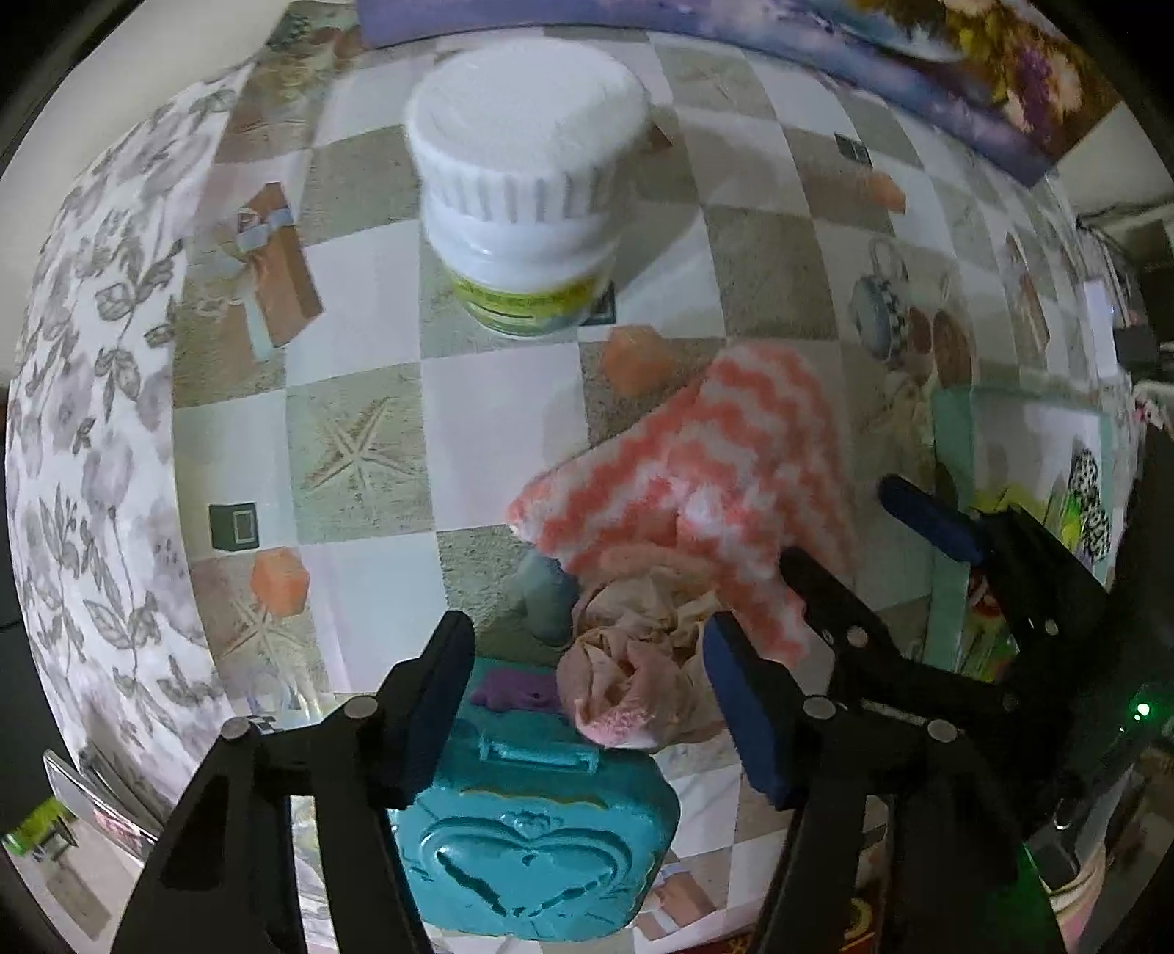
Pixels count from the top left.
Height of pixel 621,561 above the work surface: 18 millimetres
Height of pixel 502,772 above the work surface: 83 millimetres
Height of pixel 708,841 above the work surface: 0 millimetres
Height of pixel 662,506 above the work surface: 18 millimetres
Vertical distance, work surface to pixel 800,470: 23 millimetres
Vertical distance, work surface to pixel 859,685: 75 millimetres
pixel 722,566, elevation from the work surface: 23 millimetres
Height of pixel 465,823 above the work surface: 89 millimetres
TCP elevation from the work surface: 45 millimetres
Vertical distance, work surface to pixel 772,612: 20 millimetres
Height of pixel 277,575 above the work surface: 0 millimetres
